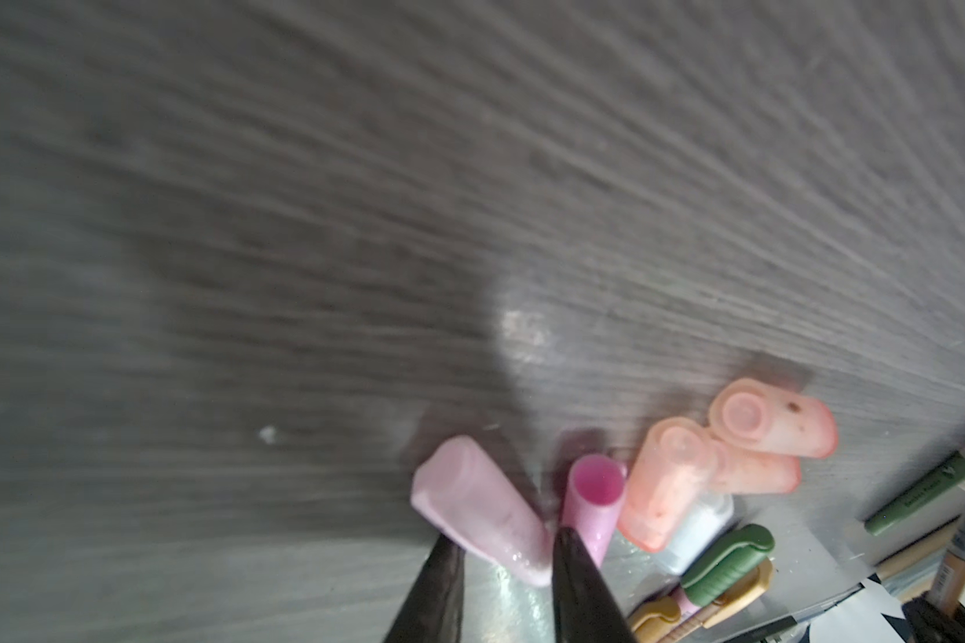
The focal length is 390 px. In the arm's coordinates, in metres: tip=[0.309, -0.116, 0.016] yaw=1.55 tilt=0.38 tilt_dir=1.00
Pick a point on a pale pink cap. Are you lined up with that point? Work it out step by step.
Pale pink cap: at (472, 505)
Spot straight below the gripper: (502, 556)
Gap right in the picture ≈ -0.007 m
Gap up in the picture ≈ 0.025 m
Picture right, in the arm's axes = (cos(yaw), sin(yaw)) = (cos(1.55), sin(1.55)) = (0.021, 1.000)
Picture up, in the arm's axes = (-sin(yaw), cos(yaw)) = (-1.000, 0.021)
Move = gap right × picture right + gap up × picture up = -0.007 × (0.021, 1.000) + 0.025 × (-1.000, 0.021) = (-0.025, -0.006) m
New position = tip + move = (0.309, -0.116) + (-0.025, -0.006) = (0.284, -0.122) m
Distance to move = √((-0.025)² + (-0.006)²) = 0.026 m
Lined up (within 0.02 m)? 0.026 ≥ 0.02, so no
